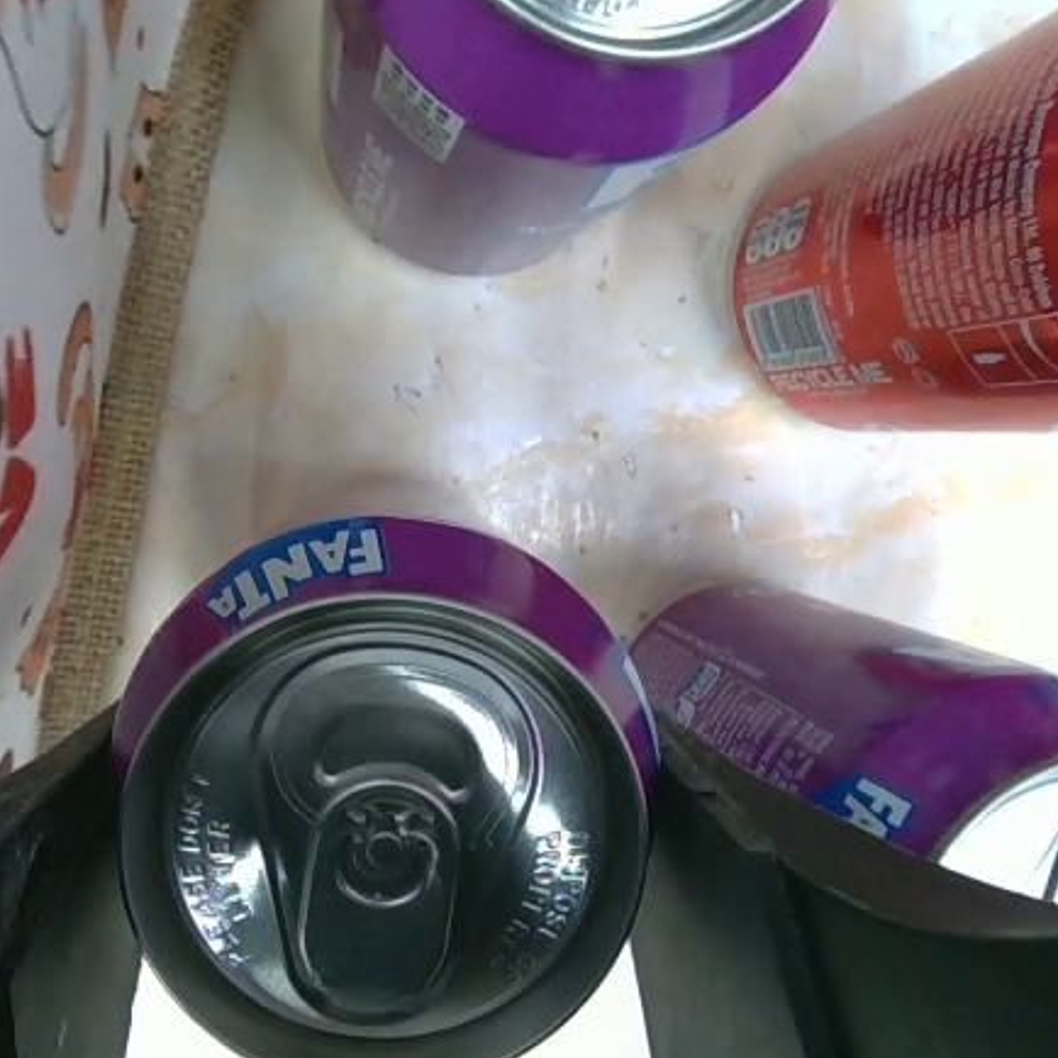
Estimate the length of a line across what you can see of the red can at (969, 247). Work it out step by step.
Physical size: about 5.8 cm
Endpoints: (969, 64), (969, 427)
Size in pixels = 427 - 64 = 363 px
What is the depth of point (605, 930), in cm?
10.5
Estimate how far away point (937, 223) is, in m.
0.143
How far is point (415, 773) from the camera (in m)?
0.101
